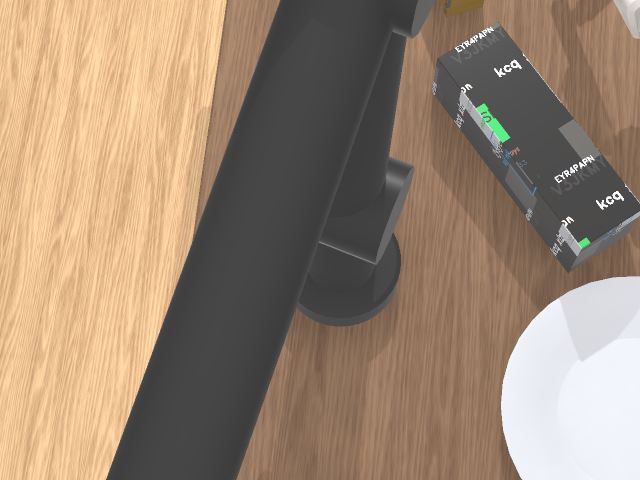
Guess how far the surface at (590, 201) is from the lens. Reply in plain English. That's 44.9 inches.
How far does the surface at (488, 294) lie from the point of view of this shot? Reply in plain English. Its depth is about 46.7 inches.
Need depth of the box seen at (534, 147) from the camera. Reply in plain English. That's 45.5 inches.
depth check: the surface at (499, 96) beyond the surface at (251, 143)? Yes
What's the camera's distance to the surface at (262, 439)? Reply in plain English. It's about 45.2 inches away.
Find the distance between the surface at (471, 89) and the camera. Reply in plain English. It's roughly 46.2 inches from the lens.
